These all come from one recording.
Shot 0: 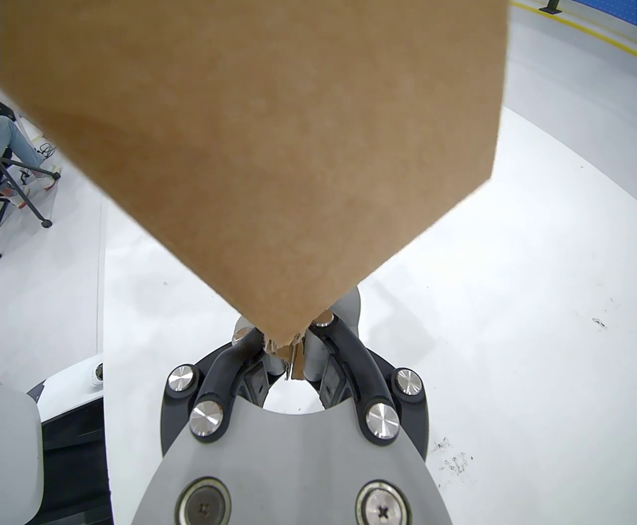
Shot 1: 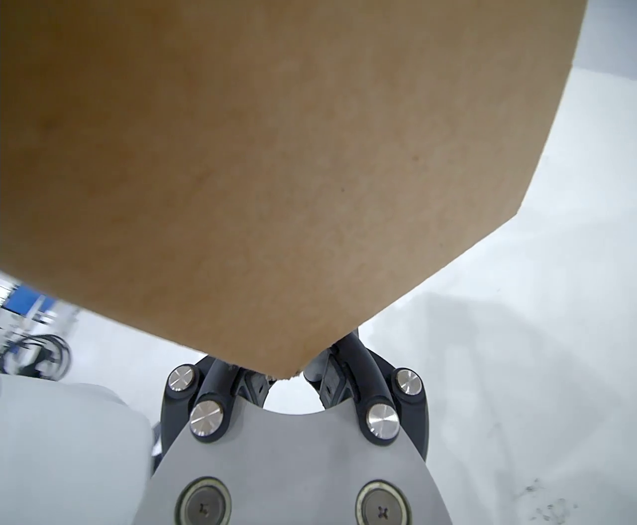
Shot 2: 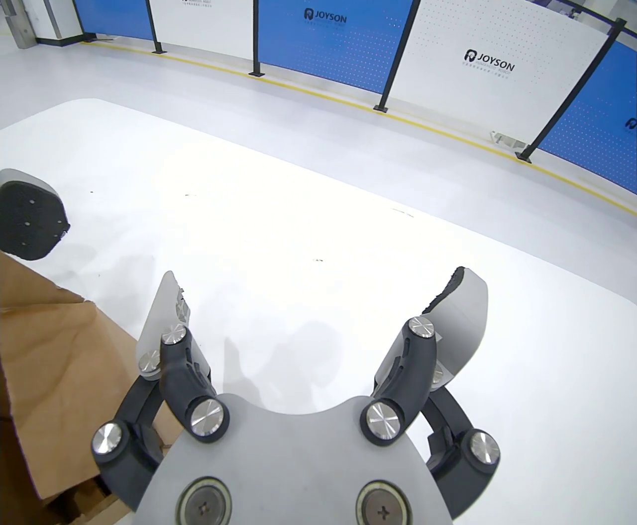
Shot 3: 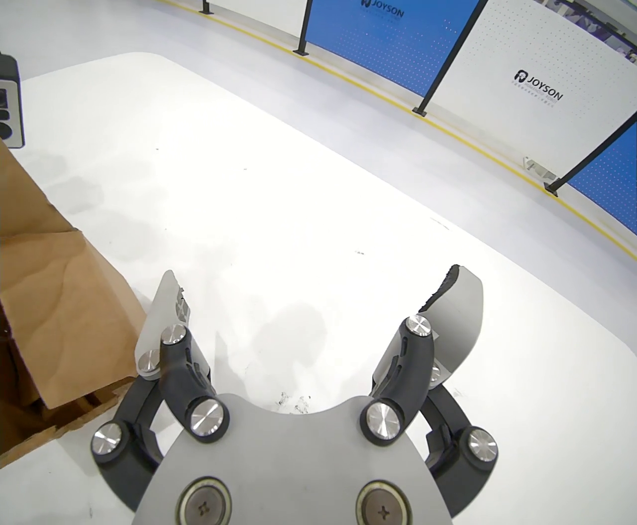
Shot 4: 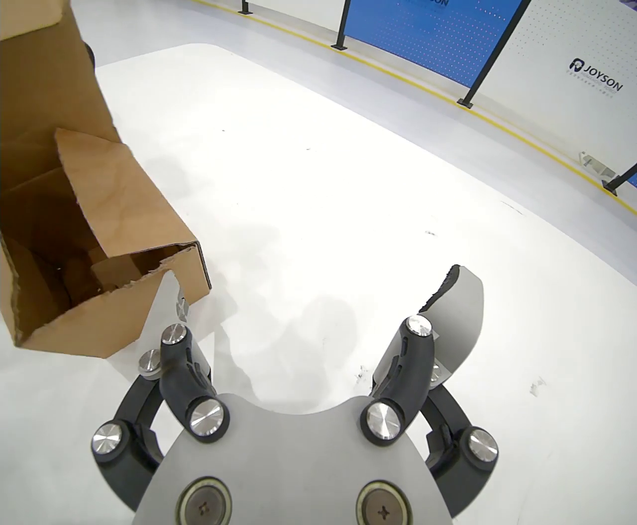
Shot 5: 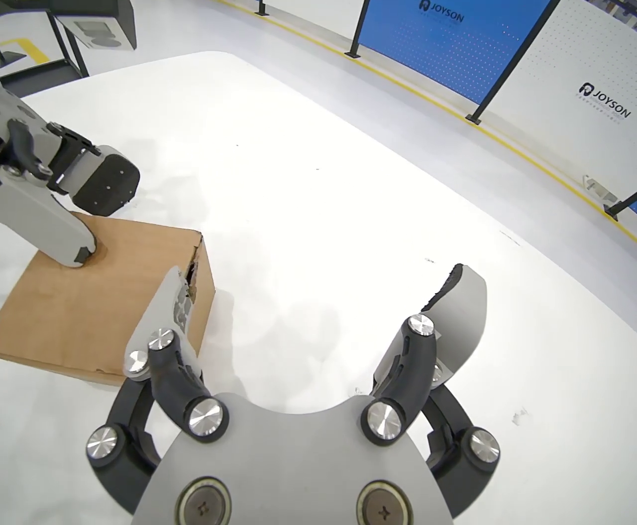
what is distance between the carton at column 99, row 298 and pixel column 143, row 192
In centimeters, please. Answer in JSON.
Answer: {"result_cm": 17.0}
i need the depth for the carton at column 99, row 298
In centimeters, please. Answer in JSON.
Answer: {"result_cm": 12.0}
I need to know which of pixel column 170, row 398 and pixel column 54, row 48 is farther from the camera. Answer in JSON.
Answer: {"result": "pixel column 54, row 48"}
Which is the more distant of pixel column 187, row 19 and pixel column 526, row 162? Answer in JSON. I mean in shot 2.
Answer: {"result": "pixel column 187, row 19"}
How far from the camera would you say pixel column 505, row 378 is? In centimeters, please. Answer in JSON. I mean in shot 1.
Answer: {"result_cm": 14.6}
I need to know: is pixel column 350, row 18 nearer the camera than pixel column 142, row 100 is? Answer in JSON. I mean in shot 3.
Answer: {"result": false}
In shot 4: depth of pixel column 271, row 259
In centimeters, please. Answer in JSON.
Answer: {"result_cm": 21.1}
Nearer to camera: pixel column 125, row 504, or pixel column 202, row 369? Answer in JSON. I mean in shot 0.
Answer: {"result": "pixel column 202, row 369"}
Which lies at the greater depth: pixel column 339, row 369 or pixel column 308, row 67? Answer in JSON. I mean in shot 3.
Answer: {"result": "pixel column 308, row 67"}
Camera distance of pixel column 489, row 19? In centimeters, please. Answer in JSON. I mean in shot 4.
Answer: {"result_cm": 150.6}
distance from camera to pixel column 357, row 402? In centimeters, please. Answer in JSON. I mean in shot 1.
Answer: {"result_cm": 6.5}
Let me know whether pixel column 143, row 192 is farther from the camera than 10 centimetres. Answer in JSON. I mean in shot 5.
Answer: {"result": true}
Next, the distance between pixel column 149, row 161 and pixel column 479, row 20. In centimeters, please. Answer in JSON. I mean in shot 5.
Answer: {"result_cm": 262.4}
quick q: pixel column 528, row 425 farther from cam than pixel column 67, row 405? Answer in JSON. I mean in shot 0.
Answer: {"result": false}
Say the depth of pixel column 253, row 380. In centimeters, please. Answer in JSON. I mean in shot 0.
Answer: {"result_cm": 7.8}
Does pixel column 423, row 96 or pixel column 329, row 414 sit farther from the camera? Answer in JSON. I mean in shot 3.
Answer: {"result": "pixel column 423, row 96"}
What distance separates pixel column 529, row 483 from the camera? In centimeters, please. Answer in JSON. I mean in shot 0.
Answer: {"result_cm": 14.2}
